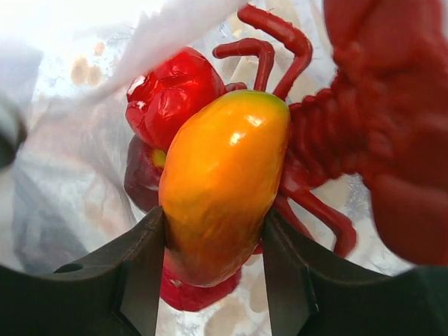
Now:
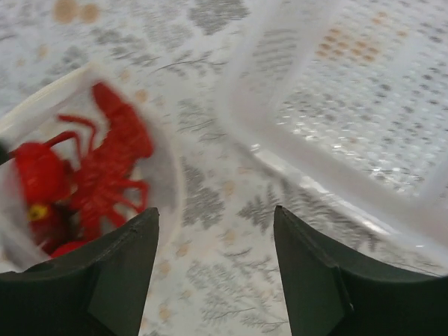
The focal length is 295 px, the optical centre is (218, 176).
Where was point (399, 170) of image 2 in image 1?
out of view
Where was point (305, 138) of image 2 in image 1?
out of view
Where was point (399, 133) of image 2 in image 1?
out of view
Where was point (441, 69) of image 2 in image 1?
out of view
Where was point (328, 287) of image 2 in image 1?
on the gripper
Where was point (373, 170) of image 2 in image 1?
out of view
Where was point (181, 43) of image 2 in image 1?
out of view
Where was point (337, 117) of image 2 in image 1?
out of view
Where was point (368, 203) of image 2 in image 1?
out of view
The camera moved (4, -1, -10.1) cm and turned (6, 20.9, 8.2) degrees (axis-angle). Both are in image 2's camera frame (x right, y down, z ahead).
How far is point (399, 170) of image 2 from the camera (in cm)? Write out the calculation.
Match in image 1: out of view, so can't triangulate
Estimated depth ~ 31.4 cm
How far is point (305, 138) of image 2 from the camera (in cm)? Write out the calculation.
Match in image 1: out of view, so can't triangulate
Estimated depth ~ 33.6 cm
